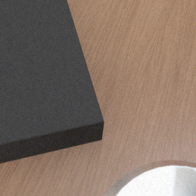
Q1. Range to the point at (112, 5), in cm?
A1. Maybe 33.2 cm.

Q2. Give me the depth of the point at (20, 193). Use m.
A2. It's roughly 0.215 m from the lens.

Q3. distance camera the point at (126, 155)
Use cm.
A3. The point at (126, 155) sits about 23.4 cm away.

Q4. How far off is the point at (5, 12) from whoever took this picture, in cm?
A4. The depth is 26.9 cm.

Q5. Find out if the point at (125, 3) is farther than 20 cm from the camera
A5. Yes.

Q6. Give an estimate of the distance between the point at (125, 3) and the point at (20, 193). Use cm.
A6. 23.6 cm

